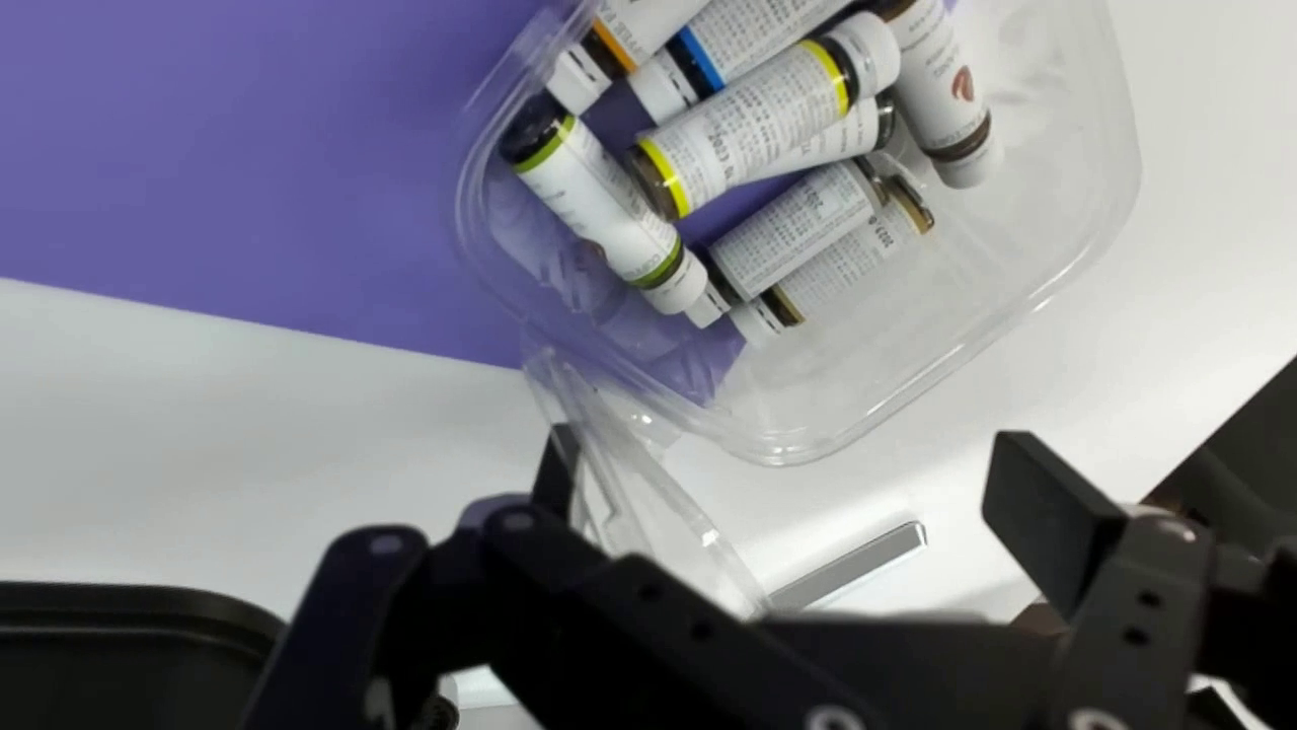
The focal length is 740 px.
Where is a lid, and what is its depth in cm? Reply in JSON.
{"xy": [579, 82], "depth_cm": 20.2}
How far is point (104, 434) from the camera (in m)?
0.262
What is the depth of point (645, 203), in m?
0.224
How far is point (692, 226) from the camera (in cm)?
25.7
